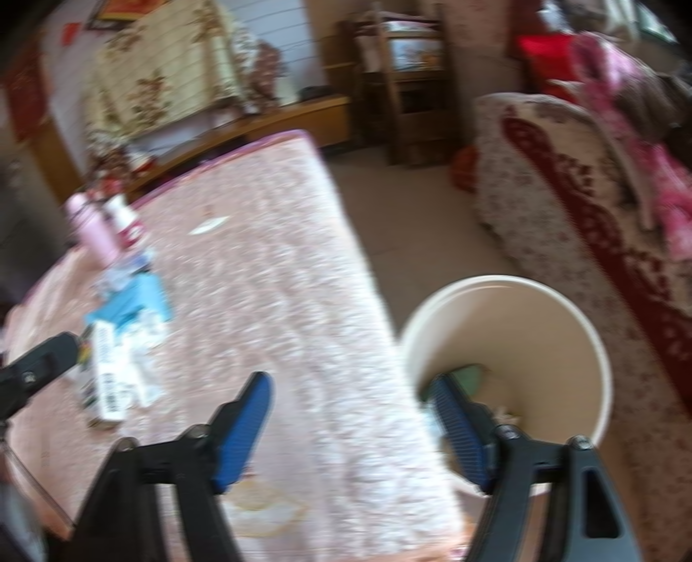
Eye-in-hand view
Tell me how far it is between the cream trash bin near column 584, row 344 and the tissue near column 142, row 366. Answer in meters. roughly 0.493 m
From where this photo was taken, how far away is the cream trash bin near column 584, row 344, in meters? roughly 0.242 m
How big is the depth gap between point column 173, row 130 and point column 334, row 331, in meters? roughly 1.068 m
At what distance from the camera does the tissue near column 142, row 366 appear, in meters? roughly 0.204 m
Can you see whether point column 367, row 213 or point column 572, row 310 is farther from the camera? point column 367, row 213
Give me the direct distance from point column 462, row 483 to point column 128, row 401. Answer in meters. roughly 0.317 m
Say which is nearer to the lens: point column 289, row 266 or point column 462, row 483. point column 462, row 483
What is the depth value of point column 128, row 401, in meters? roughly 0.184 m
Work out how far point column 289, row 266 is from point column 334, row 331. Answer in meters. roughly 0.098 m
